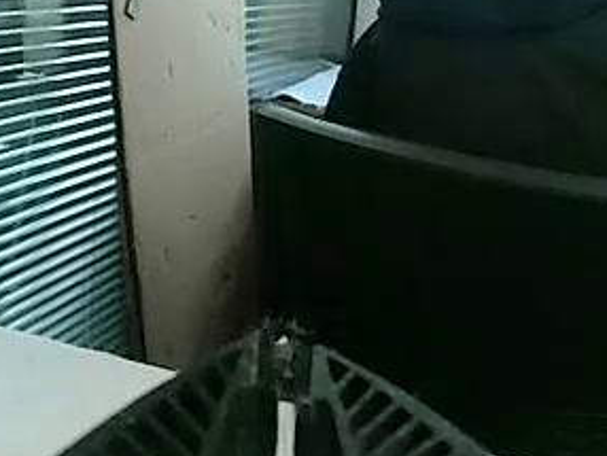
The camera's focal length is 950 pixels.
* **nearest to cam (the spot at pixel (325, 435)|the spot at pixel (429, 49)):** the spot at pixel (325, 435)
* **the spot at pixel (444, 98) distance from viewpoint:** 1002 mm
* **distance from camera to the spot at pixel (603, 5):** 995 mm
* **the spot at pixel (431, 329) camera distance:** 925 mm
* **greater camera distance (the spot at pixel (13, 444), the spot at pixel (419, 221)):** the spot at pixel (419, 221)
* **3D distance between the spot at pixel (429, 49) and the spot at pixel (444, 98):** 66 mm
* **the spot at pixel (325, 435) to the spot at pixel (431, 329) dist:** 823 mm
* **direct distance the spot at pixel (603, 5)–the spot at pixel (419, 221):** 334 mm
